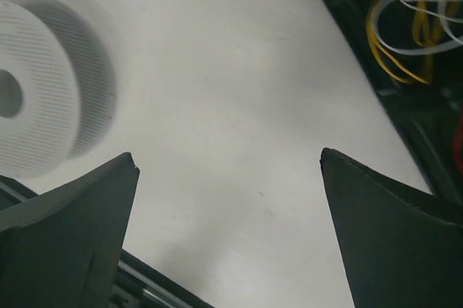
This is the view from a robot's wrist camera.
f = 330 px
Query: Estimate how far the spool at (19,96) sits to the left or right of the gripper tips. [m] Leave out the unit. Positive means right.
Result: -0.244
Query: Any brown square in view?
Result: No.
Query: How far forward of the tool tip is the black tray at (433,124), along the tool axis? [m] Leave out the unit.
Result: 0.095
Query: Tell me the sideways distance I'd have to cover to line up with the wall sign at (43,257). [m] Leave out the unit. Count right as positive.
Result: Not in frame.
